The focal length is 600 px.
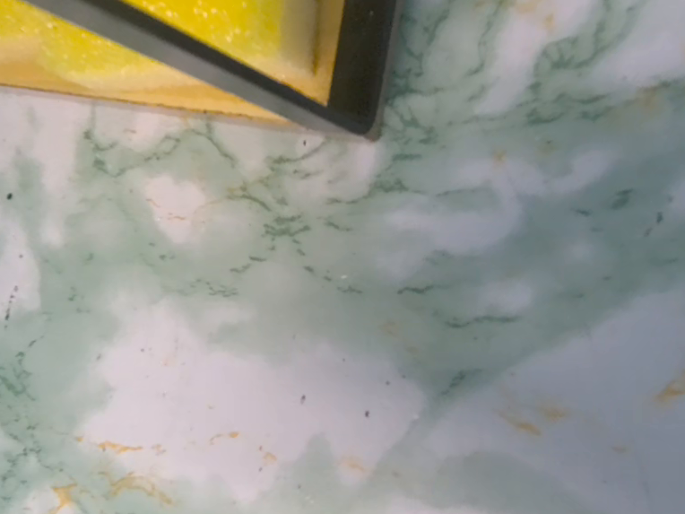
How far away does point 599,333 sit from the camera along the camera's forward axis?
117 millimetres

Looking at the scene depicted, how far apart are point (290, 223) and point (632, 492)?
0.307ft

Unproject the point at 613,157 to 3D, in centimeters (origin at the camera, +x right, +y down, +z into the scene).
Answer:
(5.3, -1.8, 11.7)

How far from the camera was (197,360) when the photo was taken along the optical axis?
0.544ft

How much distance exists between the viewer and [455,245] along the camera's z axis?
0.132 metres

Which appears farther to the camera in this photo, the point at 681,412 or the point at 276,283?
the point at 276,283

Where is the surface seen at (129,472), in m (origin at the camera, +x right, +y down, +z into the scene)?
(-0.062, 0.060, 0.177)

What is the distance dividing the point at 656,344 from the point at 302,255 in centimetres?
8.0

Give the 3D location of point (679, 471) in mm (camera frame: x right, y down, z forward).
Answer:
(63, 38, 109)

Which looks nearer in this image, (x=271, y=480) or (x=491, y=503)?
(x=491, y=503)

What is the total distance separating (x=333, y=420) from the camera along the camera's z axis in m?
0.144

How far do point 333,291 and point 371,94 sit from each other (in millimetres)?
45

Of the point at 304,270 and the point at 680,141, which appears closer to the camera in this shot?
the point at 680,141

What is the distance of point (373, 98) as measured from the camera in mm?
127

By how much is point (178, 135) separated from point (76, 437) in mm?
95

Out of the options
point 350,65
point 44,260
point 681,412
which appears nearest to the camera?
point 681,412

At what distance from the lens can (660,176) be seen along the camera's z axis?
0.371 ft

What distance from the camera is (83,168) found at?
191 millimetres

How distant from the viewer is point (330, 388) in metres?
0.145

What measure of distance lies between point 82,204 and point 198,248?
50 millimetres

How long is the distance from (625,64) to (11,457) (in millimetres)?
213

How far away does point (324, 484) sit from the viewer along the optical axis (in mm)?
144

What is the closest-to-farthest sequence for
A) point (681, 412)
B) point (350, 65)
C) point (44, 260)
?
point (681, 412), point (350, 65), point (44, 260)
